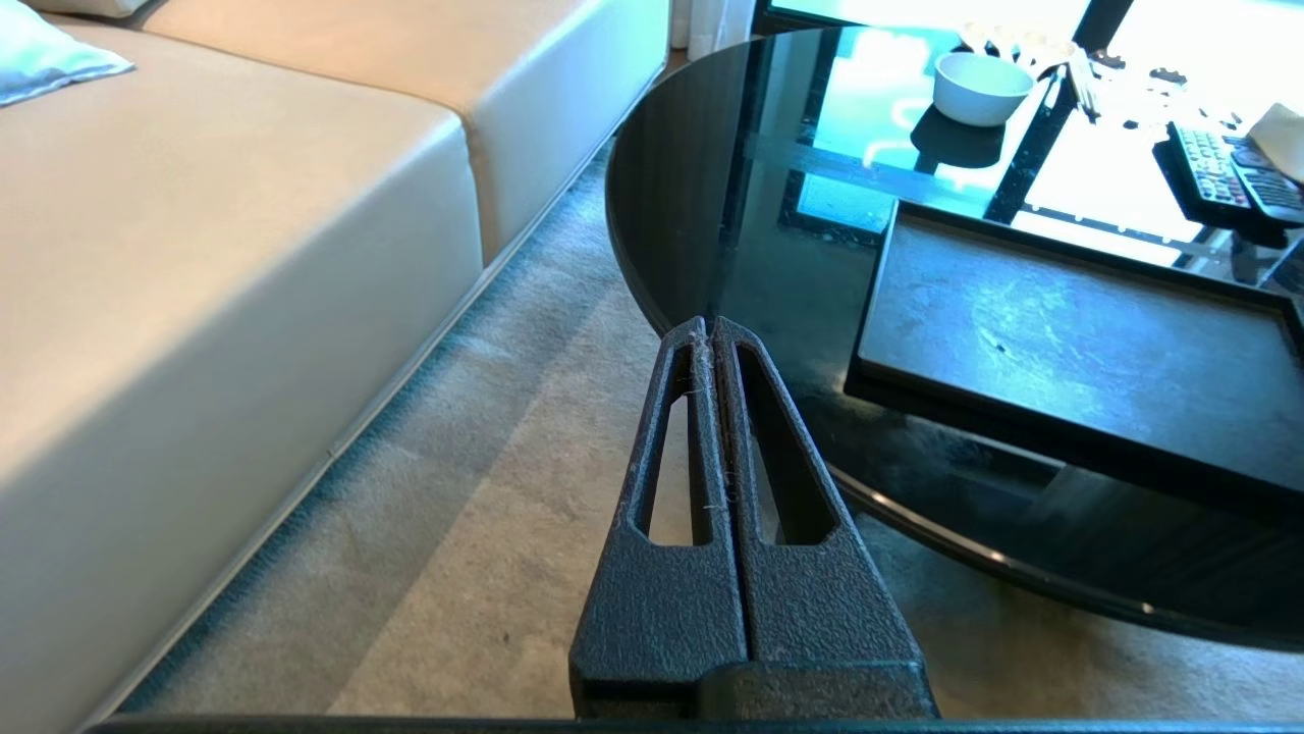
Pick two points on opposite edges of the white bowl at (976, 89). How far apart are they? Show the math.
Actual size ≈ 10.4 cm
Endpoints: (934, 84), (1026, 96)
Size in the image = sqrt((1026 - 934)^2 + (96 - 84)^2) = 93 px
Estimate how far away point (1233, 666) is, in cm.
82.5
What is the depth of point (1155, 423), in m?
0.492
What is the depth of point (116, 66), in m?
0.821
